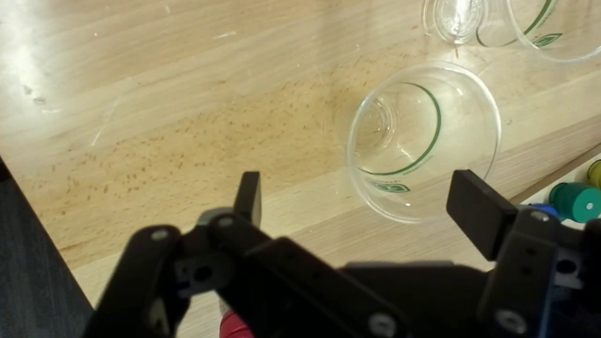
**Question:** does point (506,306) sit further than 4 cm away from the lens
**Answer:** Yes

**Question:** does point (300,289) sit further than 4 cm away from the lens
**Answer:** Yes

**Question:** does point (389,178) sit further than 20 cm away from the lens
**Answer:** Yes

